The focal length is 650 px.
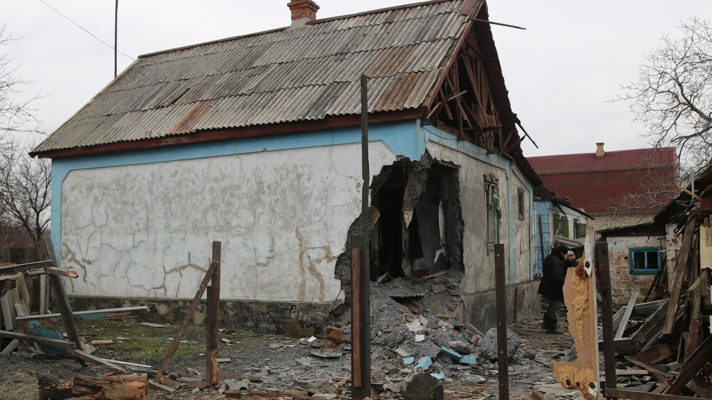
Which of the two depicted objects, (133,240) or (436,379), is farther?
(133,240)

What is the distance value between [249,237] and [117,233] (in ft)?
10.8

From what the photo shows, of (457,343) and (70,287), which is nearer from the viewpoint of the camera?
(457,343)

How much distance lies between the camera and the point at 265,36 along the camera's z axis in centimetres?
1548

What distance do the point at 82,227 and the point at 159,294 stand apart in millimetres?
2512

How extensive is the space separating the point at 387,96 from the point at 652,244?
13.2 m

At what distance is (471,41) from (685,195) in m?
5.10

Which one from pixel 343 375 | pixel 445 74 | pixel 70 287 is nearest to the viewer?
pixel 343 375

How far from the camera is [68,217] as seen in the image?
45.1 feet

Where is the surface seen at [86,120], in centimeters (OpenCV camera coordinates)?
(-596, -176, 1445)

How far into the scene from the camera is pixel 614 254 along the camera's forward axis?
2066 centimetres

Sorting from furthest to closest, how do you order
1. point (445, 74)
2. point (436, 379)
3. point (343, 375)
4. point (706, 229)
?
1. point (445, 74)
2. point (343, 375)
3. point (436, 379)
4. point (706, 229)

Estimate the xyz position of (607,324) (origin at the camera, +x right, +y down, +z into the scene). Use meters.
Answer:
(2.11, 1.04, 5.50)

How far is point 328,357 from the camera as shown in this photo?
376 inches

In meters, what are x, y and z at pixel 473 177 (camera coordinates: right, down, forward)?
(2.36, -0.44, 13.14)

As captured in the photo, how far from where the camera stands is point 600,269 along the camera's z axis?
567 cm

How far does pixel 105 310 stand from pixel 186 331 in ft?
9.41

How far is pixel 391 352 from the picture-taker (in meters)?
9.52

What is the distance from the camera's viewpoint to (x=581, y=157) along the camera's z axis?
4589 centimetres

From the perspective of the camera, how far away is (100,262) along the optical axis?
13.3m

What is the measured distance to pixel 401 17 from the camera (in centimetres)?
1364

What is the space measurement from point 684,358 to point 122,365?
21.2 ft
